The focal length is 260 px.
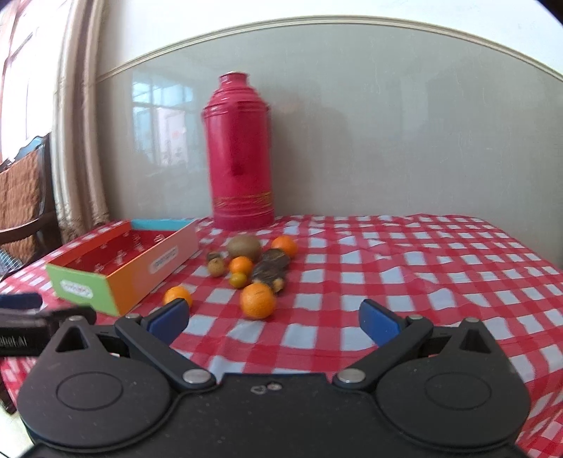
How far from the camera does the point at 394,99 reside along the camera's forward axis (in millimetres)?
544

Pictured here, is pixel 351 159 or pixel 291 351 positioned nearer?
pixel 291 351

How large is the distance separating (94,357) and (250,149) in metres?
0.52

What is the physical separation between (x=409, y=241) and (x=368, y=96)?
0.38m

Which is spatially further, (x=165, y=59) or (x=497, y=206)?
(x=165, y=59)

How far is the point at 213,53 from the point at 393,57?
492 mm

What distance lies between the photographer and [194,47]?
589 millimetres

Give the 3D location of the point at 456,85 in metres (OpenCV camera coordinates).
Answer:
(0.490, -0.413, 0.483)

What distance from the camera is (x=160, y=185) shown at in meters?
0.75

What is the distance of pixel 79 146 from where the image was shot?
26.09 inches

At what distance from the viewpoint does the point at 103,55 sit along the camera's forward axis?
2.111 feet

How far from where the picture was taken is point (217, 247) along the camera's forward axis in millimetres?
483

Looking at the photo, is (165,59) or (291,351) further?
(165,59)

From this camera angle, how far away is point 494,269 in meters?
0.30

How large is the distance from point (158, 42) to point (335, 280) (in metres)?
0.86

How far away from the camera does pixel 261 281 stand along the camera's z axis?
0.31 m

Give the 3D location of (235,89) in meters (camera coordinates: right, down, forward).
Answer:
(-0.085, -0.320, 0.492)

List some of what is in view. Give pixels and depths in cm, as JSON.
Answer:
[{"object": "oranges", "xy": [258, 300], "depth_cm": 25.9}]
